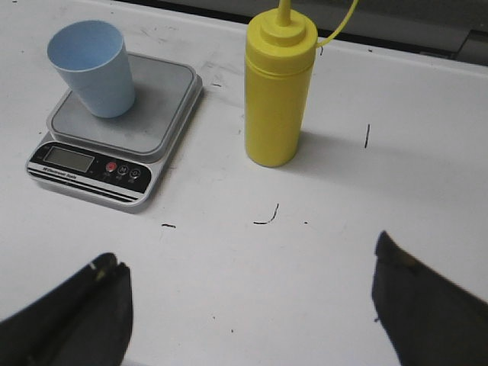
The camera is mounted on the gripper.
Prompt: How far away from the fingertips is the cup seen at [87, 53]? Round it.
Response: ~0.37 m

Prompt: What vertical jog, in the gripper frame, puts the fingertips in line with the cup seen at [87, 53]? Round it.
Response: Up by 0.05 m

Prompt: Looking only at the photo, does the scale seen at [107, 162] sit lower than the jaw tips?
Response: No

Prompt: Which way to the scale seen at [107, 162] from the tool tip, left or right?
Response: Left

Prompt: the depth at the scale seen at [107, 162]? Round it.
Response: ~0.42 m

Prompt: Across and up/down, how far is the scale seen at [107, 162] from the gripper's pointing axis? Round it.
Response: Left by 0.16 m and down by 0.06 m

